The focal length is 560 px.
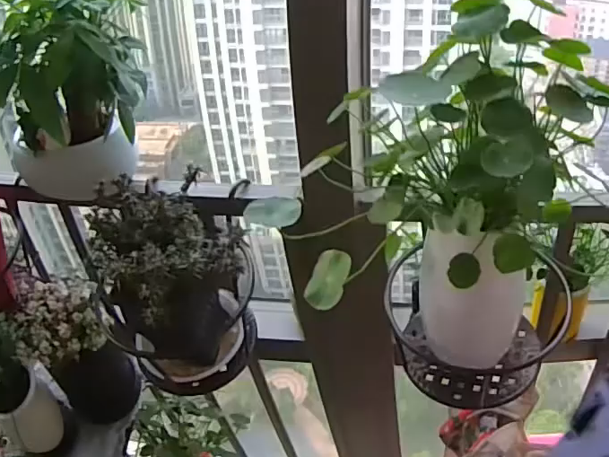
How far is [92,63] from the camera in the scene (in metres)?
0.585

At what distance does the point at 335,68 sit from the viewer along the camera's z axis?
0.579 meters

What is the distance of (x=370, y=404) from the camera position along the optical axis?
3.267 ft

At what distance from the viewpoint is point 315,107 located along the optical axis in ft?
1.970

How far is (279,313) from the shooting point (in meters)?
0.890

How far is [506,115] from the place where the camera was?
36.7 cm

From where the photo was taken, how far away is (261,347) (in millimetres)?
974
